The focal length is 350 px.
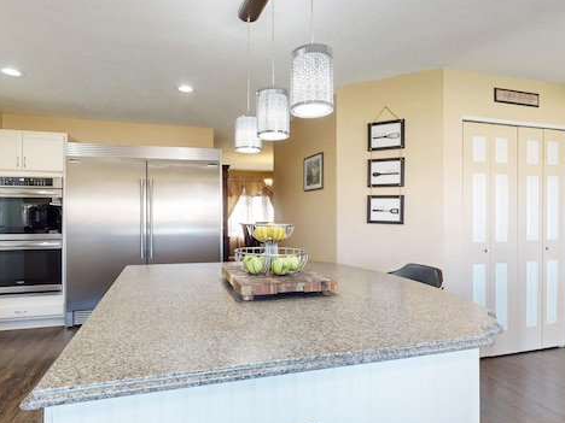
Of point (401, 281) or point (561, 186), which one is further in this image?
point (561, 186)

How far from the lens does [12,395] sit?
7.27ft

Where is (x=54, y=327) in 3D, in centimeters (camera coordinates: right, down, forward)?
(-236, 120, 353)

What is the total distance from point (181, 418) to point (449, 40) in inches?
104

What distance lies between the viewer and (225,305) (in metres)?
1.26

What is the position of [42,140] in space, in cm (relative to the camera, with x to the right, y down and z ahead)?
(-245, -73, 348)

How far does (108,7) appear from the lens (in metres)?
1.91

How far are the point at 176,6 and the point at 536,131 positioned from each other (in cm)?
314

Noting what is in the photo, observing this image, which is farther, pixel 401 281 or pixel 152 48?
pixel 152 48

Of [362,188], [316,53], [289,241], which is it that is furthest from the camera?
[289,241]

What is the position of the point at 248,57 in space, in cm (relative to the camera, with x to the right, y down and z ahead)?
(-26, -113, 257)

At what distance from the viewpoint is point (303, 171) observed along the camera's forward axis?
3901 mm

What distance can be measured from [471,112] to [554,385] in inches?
82.6

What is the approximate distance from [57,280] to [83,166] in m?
1.20

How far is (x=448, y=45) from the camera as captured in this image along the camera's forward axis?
8.10 feet

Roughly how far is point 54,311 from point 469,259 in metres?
3.94

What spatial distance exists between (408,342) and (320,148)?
2705 mm

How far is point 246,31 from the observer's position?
2202mm

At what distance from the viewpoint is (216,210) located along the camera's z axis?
382 cm

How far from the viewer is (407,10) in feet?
6.62

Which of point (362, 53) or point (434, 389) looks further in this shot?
point (362, 53)

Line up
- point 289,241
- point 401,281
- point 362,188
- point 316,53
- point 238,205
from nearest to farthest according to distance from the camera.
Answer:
point 316,53 < point 401,281 < point 362,188 < point 289,241 < point 238,205

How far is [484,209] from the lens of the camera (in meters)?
3.04
